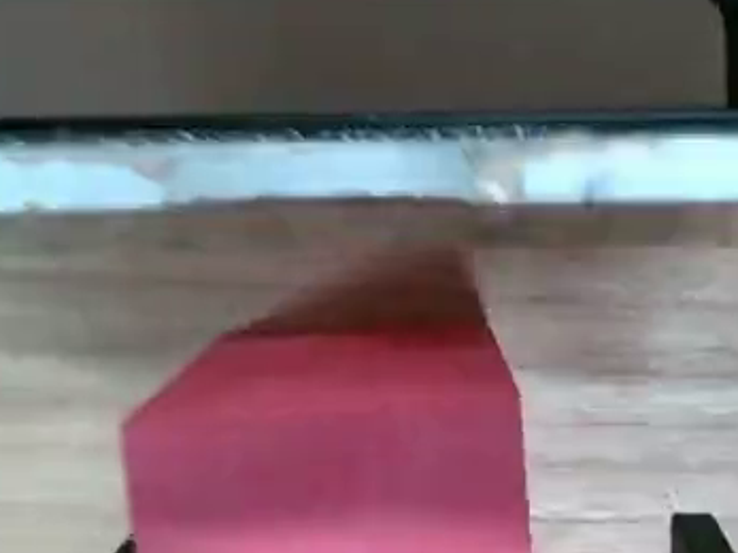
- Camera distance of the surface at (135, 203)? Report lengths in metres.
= 0.112
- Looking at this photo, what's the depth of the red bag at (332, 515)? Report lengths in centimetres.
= 11.8
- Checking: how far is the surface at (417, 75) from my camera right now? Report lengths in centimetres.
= 28.3
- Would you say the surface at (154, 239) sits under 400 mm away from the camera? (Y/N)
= Y
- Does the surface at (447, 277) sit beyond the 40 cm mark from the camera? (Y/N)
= N
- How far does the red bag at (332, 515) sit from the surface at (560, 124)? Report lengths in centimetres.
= 6.3
